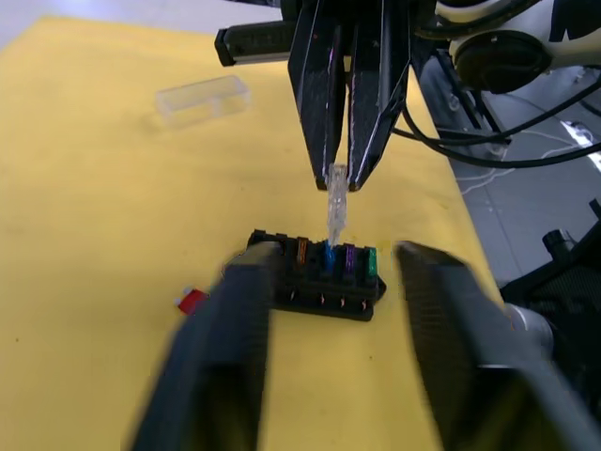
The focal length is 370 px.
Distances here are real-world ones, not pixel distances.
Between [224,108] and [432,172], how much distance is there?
0.228m

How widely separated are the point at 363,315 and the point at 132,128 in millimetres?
285

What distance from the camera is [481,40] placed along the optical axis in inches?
9.68

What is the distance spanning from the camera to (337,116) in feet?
0.330

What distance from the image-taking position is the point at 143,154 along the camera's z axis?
34.3cm

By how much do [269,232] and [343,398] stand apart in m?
0.135

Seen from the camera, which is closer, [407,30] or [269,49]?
[407,30]

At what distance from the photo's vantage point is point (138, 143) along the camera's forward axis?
0.353 metres

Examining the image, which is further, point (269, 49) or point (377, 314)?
point (377, 314)

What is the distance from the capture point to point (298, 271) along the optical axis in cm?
23.8

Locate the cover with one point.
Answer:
(202, 101)

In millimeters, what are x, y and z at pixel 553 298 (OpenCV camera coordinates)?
(419, 128, 593)

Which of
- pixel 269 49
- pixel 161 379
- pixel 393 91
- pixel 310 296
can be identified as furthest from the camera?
pixel 310 296

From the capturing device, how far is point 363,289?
0.783ft

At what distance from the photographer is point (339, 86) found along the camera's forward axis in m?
0.105

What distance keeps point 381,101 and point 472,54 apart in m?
0.206

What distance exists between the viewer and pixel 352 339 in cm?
24.8

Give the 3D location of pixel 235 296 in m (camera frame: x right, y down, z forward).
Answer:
(-0.011, 0.014, 0.068)
